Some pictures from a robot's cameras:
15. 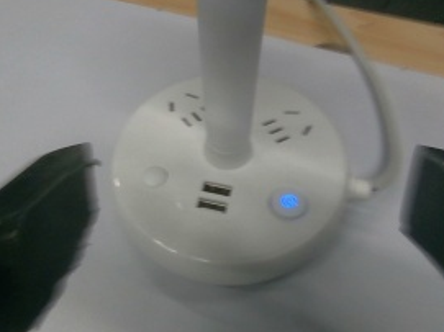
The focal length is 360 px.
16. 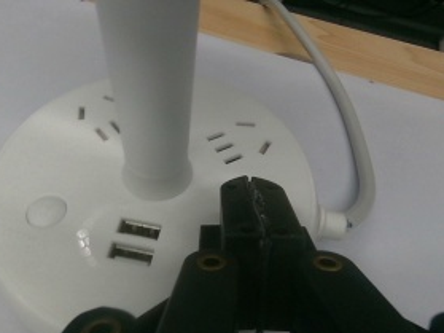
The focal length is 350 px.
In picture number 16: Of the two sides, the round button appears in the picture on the left.
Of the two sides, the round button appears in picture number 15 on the right.
